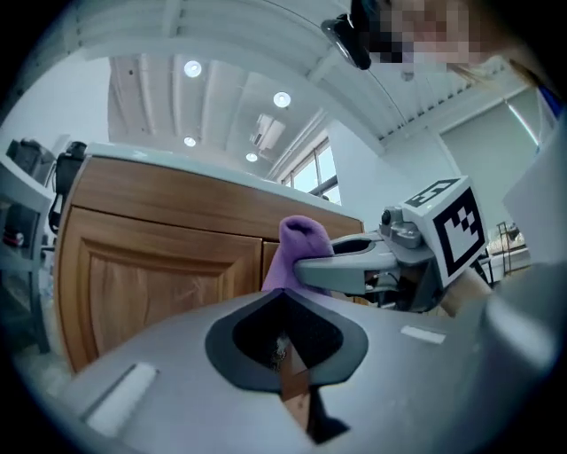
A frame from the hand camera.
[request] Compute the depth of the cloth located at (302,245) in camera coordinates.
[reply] About 14.7 centimeters.
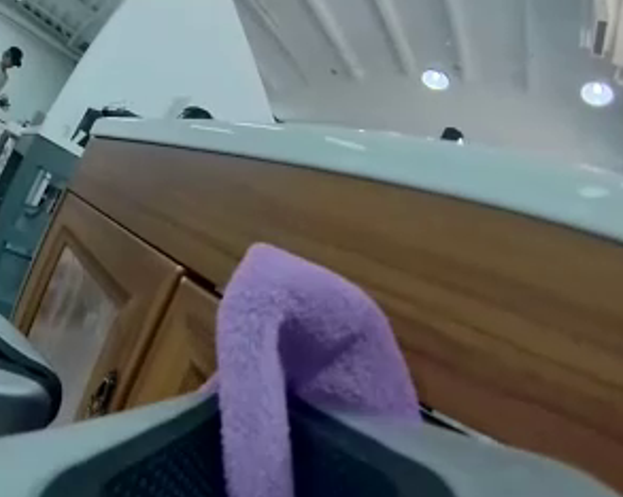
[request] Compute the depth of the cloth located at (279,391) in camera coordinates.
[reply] About 8.0 centimeters.
